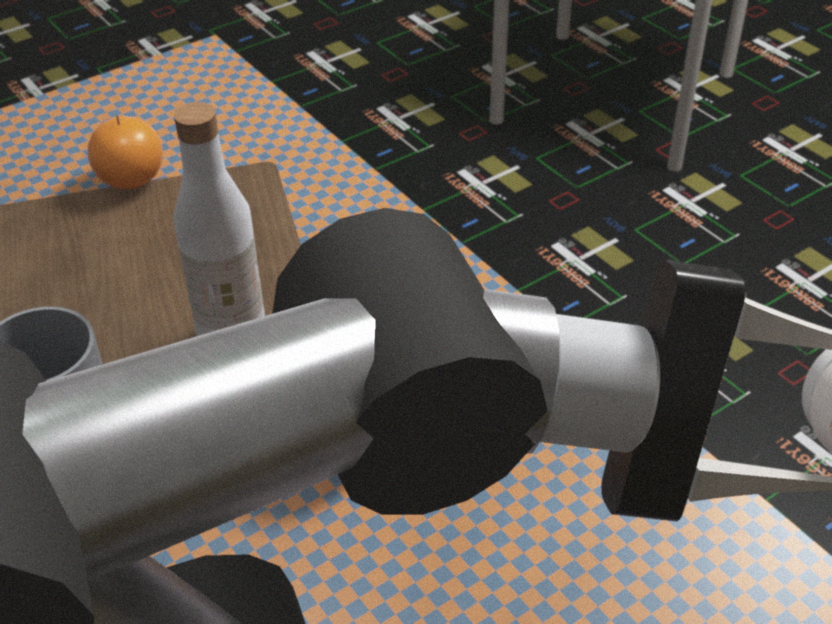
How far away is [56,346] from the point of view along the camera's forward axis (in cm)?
90.0

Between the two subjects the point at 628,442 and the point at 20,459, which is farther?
the point at 628,442

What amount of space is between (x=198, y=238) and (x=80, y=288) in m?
0.22

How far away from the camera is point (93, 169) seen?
1119 millimetres

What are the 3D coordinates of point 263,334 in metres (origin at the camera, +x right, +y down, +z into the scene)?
(-0.068, 0.010, 0.507)

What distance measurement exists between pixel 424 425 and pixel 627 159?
1.81 m

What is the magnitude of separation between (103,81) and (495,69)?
3.668 ft

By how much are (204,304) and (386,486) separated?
411 millimetres

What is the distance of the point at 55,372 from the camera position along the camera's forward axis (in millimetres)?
918

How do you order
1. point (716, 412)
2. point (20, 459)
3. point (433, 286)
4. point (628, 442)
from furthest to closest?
point (716, 412), point (628, 442), point (433, 286), point (20, 459)

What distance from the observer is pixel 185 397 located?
46.3cm

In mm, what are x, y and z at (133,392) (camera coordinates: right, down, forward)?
(-113, 32, 455)

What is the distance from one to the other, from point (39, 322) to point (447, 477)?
447 mm

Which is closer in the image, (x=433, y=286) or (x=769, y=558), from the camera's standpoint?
(x=433, y=286)

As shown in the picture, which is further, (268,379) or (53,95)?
(53,95)

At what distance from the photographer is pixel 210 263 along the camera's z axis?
0.89m

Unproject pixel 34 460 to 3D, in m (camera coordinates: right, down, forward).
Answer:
(-0.140, 0.054, 0.416)

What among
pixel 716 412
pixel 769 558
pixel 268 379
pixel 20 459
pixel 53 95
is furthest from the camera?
pixel 716 412

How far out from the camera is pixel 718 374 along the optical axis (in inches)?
23.18

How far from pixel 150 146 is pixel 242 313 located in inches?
10.66

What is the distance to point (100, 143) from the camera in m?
1.10

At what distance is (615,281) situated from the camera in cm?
198.9

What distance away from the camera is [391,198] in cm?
113.0
